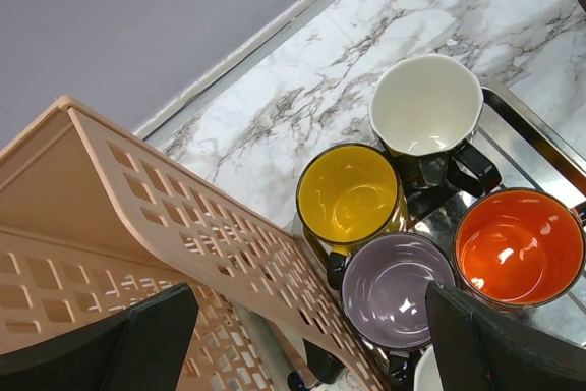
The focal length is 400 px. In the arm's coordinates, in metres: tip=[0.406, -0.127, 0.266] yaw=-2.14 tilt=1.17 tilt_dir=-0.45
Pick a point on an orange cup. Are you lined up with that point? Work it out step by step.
Orange cup: pixel (519, 243)
Going straight down, the gripper lands at: (389, 327)
Gap right in the image ≈ 0.117 m
Gap up in the image ≈ 0.069 m
Image right, in the arm's axes = (cos(yaw), sin(yaw)) = (cos(-2.14), sin(-2.14)) = (-0.539, -0.842)
Image up, in the arm's axes = (-sin(yaw), cos(yaw)) = (0.842, -0.539)
Move = gap right × image right + gap up × image up = 0.117 × (-0.539, -0.842) + 0.069 × (0.842, -0.539) = (-0.005, -0.136) m
New position = tip + move = (0.406, -0.127) + (-0.005, -0.136) = (0.401, -0.263) m
Length of the move = √((-0.005)² + (-0.136)²) = 0.136 m
Lined up (within 0.02 m)? 0.136 ≥ 0.02, so no
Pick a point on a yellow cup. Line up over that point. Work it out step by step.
Yellow cup: pixel (351, 201)
Going straight down, the gripper lands at: (389, 327)
Gap right in the image ≈ -0.033 m
Gap up in the image ≈ 0.127 m
Image right, in the arm's axes = (cos(yaw), sin(yaw)) = (cos(-2.14), sin(-2.14)) = (-0.539, -0.842)
Image up, in the arm's axes = (-sin(yaw), cos(yaw)) = (0.842, -0.539)
Move = gap right × image right + gap up × image up = -0.033 × (-0.539, -0.842) + 0.127 × (0.842, -0.539) = (0.125, -0.041) m
New position = tip + move = (0.406, -0.127) + (0.125, -0.041) = (0.531, -0.168) m
Length of the move = √(0.125² + (-0.041)²) = 0.132 m
Lined up before the move (within 0.02 m)? 0.132 ≥ 0.02, so no
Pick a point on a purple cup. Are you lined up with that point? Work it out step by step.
Purple cup: pixel (388, 276)
Going straight down, the gripper lands at: (389, 327)
Gap right in the image ≈ 0.000 m
Gap up in the image ≈ 0.048 m
Image right, in the arm's axes = (cos(yaw), sin(yaw)) = (cos(-2.14), sin(-2.14)) = (-0.539, -0.842)
Image up, in the arm's axes = (-sin(yaw), cos(yaw)) = (0.842, -0.539)
Move = gap right × image right + gap up × image up = 0.000 × (-0.539, -0.842) + 0.048 × (0.842, -0.539) = (0.040, -0.026) m
New position = tip + move = (0.406, -0.127) + (0.040, -0.026) = (0.446, -0.153) m
Length of the move = √(0.040² + (-0.026)²) = 0.048 m
Lined up (within 0.02 m)? 0.048 ≥ 0.02, so no
